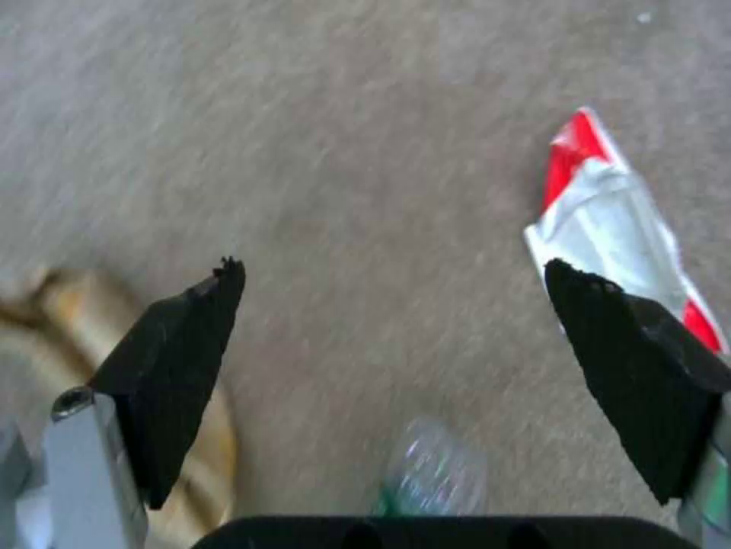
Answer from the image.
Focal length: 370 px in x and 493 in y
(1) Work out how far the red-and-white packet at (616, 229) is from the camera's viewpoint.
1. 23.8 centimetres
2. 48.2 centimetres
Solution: 1. 23.8 centimetres
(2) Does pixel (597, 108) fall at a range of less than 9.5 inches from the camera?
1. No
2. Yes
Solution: 1. No
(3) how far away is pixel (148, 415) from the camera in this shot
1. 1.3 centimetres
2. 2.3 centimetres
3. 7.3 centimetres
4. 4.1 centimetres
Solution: 3. 7.3 centimetres
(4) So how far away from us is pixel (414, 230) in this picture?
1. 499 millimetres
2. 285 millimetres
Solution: 2. 285 millimetres
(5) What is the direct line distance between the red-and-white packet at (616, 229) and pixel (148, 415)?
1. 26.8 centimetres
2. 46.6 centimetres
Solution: 1. 26.8 centimetres
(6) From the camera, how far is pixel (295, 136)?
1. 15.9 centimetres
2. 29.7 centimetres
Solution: 2. 29.7 centimetres
